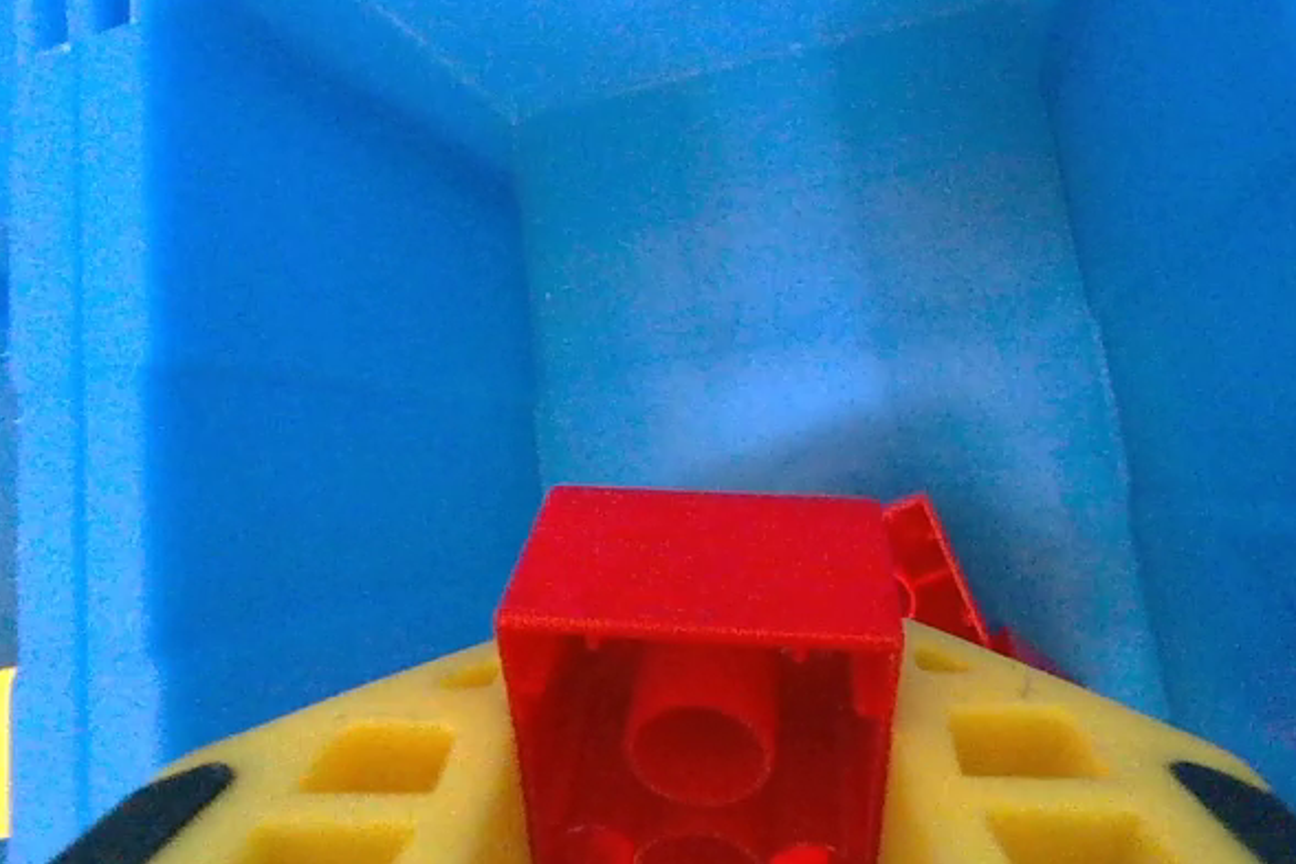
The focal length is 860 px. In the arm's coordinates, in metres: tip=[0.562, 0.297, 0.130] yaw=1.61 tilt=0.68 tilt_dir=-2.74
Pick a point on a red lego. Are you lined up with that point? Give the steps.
Red lego: at (705, 665)
Spot straight below the gripper: (699, 671)
Offset right in the picture ≈ 0.009 m
Offset up in the picture ≈ 0.005 m
Picture right, in the arm's axes = (cos(yaw), sin(yaw)) = (cos(1.61), sin(1.61)) = (-0.039, 0.999)
Picture up, in the arm's axes = (-sin(yaw), cos(yaw)) = (-0.999, -0.039)
Move = offset right * picture right + offset up * picture up = 0.009 * (-0.039, 0.999) + 0.005 * (-0.999, -0.039) = (-0.005, 0.009) m
Target = tip + move = (0.562, 0.297) + (-0.005, 0.009) = (0.557, 0.306) m
Length of the move = sqrt((-0.005)^2 + 0.009^2) = 0.010 m
Lined up (within 0.02 m)? 0.010 < 0.02, so yes
